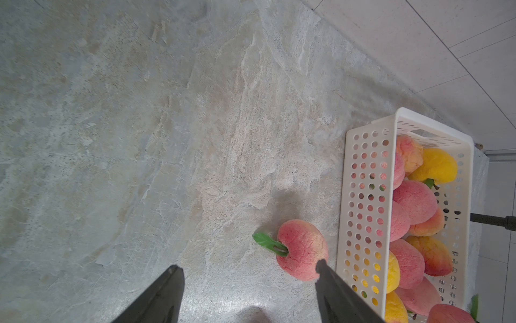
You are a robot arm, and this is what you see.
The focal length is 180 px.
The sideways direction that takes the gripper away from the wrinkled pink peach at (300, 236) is left.
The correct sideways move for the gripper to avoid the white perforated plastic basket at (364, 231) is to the left.
